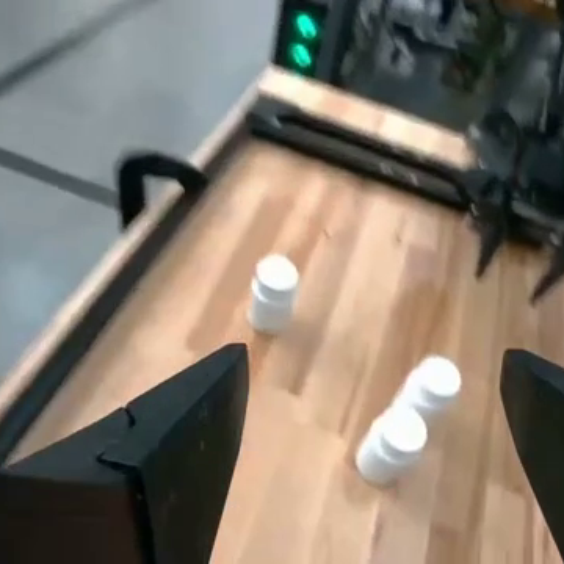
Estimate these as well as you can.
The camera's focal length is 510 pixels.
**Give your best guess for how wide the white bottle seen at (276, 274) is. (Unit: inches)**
approx. 1.5 in

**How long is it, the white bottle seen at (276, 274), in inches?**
approx. 3.0 in

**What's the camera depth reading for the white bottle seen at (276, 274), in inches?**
approx. 17.6 in

